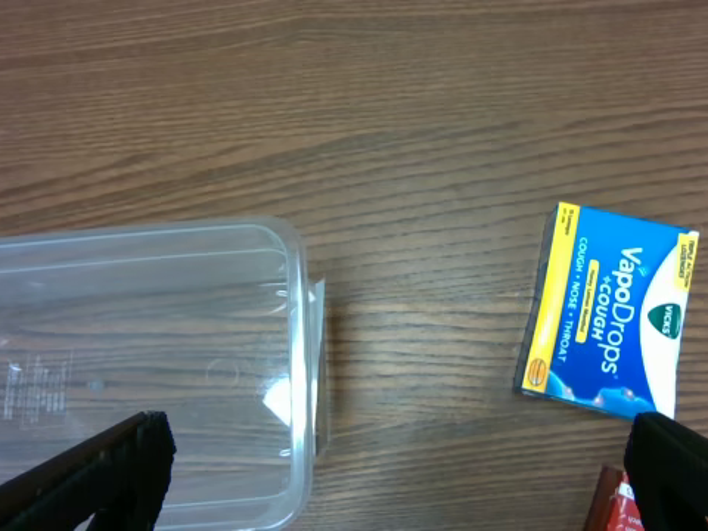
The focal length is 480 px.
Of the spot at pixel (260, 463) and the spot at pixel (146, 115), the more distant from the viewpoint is the spot at pixel (146, 115).
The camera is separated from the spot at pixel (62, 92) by 382mm.
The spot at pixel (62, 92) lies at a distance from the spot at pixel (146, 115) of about 75mm.
